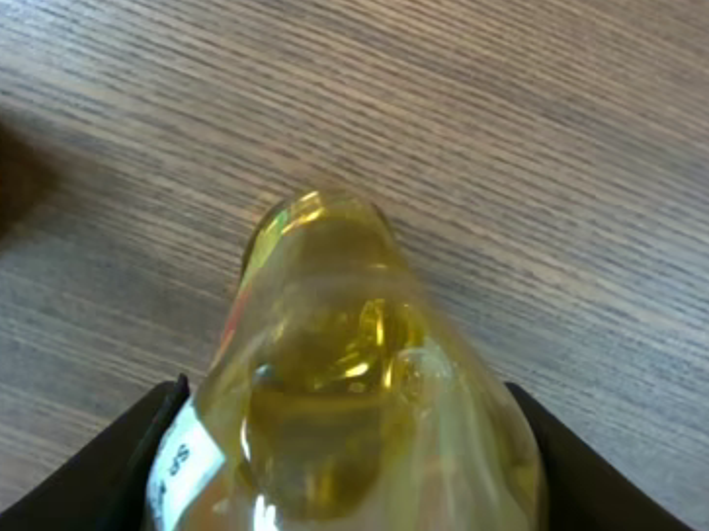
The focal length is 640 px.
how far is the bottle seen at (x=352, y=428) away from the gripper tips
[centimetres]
The gap from the gripper tips to the bottle seen at (x=352, y=428) is around 3.0 cm.

